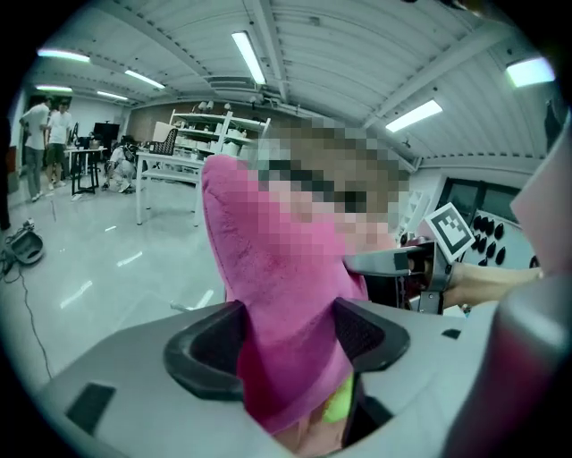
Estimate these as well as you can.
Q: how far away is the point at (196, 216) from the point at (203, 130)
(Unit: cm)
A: 270.3 centimeters.
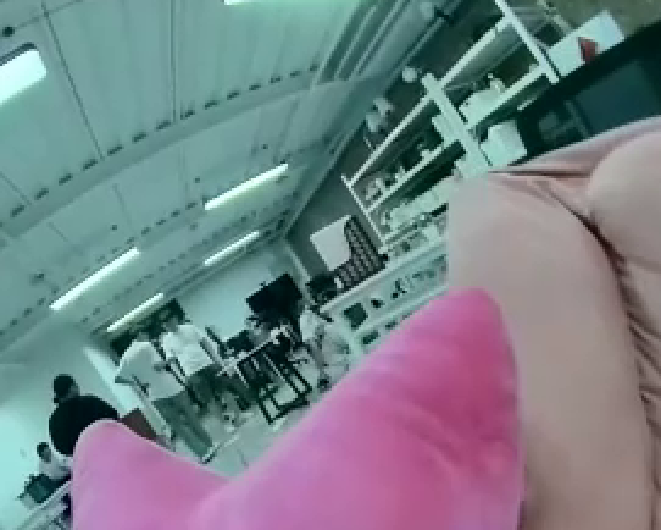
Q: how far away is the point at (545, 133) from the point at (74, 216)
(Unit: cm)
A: 393.2 centimeters.
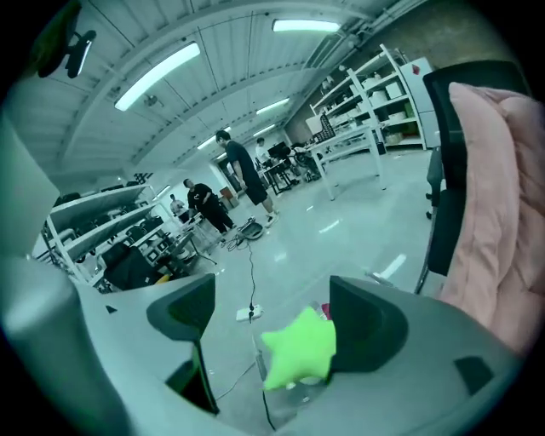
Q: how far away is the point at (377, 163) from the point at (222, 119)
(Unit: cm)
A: 421.0 centimeters.
